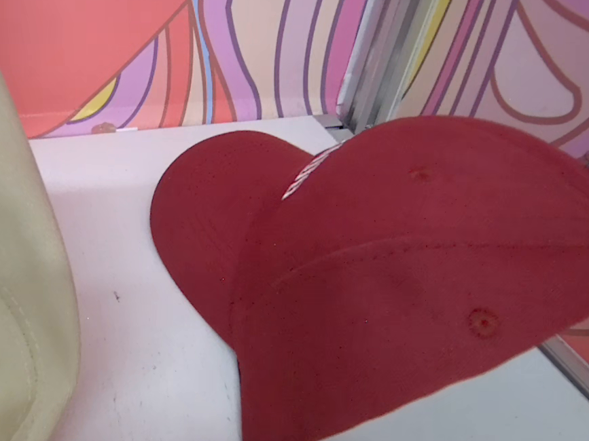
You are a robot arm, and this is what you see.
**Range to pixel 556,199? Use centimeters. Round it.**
20

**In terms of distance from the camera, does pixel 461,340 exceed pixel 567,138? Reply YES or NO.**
NO

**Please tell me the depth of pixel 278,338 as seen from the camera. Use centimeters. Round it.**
18

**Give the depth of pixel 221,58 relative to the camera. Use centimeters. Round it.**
43

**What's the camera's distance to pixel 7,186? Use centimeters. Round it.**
13

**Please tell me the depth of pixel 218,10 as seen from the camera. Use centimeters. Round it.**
40

